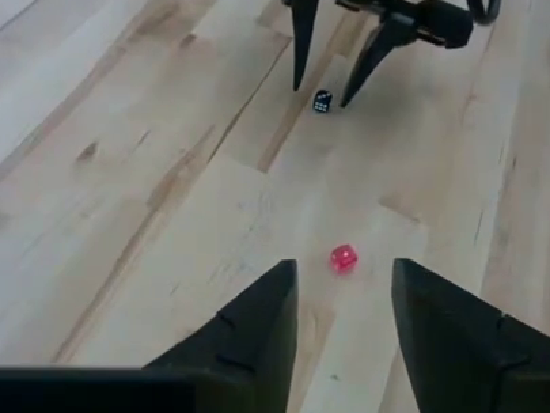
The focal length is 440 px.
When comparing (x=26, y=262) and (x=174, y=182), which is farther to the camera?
(x=174, y=182)

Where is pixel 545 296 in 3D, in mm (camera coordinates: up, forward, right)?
(-65, 302, 194)

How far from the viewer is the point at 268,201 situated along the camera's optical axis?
1.072 feet

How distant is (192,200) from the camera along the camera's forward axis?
324 mm

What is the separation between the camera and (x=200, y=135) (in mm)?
354

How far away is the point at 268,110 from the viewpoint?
372 millimetres

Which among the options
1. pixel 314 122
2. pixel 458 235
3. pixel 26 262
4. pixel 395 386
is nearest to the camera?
pixel 395 386

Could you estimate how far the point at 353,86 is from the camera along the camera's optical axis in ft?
1.167

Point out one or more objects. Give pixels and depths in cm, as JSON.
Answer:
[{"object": "tiny pink die", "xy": [342, 261], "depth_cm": 29.5}]

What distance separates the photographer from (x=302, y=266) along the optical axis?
0.993 ft

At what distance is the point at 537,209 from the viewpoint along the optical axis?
0.338 meters

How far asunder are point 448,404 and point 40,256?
28.7cm

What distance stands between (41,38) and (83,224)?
196 mm

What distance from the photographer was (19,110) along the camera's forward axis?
354 millimetres

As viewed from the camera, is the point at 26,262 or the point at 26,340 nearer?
the point at 26,340

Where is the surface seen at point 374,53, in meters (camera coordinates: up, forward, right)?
(0.121, 0.341, 0.079)

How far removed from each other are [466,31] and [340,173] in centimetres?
14.5
